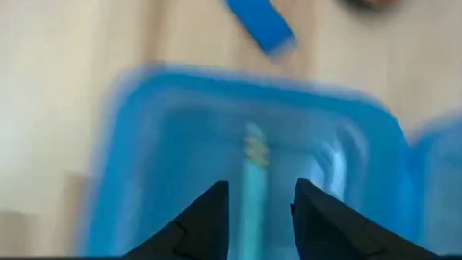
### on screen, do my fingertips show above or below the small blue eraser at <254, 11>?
below

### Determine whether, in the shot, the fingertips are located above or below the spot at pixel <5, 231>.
above

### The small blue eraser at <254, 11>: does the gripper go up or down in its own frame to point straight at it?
up

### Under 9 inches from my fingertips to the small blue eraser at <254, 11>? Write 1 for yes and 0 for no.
1

